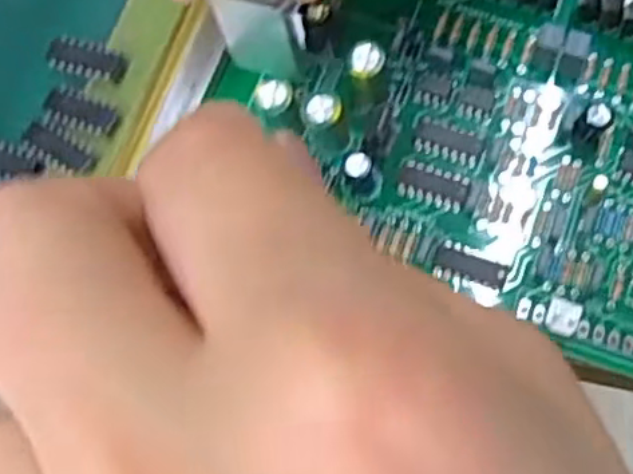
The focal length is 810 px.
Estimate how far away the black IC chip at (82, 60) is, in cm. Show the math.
Endpoints: (46, 52), (128, 67)
True span: about 2.1 cm
Span in pixels = sqrt((128 - 46)^2 + (67 - 52)^2) = 83 px
Distance = focal length * true span / span in pixels = 810 * 2.1 / 83 = 20.5 cm
